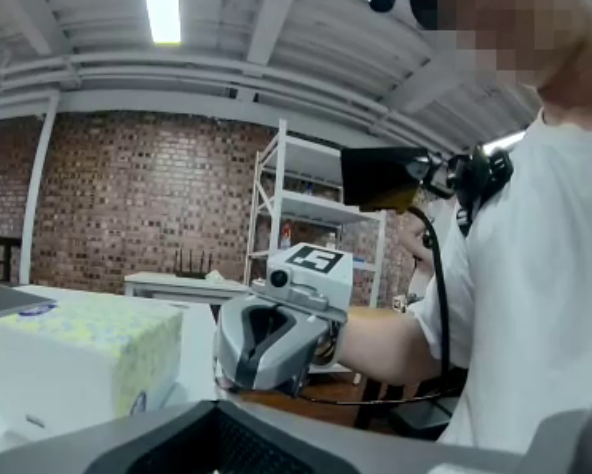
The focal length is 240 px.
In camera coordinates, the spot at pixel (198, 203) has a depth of 2.0 metres.
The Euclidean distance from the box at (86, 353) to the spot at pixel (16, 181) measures 2.8 metres.
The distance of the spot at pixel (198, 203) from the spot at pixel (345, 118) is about 1.9 metres.
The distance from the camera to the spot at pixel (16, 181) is 1.3 metres.
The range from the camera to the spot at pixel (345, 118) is 2.7 metres.
